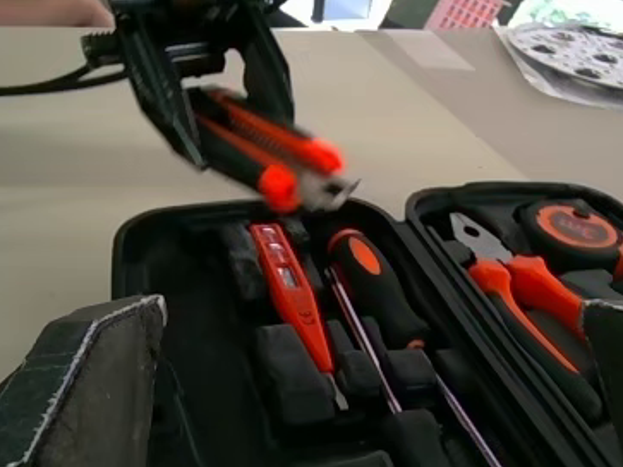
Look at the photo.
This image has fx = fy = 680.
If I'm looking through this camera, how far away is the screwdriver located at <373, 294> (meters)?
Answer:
0.306 m
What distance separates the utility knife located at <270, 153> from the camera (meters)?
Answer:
0.309 m
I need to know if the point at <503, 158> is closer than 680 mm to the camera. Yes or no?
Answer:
Yes
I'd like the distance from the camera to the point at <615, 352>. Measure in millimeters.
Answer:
90 mm
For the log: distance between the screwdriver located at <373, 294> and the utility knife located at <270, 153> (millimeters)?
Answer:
78 mm
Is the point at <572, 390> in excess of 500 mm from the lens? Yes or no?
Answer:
No
